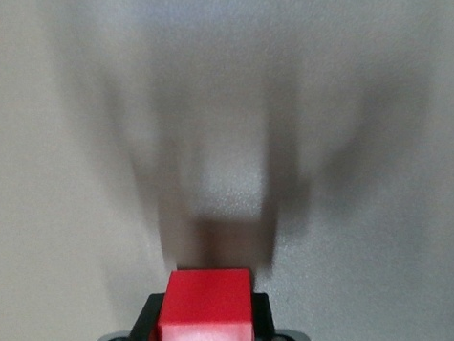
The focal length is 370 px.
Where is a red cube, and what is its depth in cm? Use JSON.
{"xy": [205, 327], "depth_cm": 13.2}
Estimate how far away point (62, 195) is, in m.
0.163
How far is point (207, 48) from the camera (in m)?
0.135
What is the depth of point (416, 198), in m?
0.152
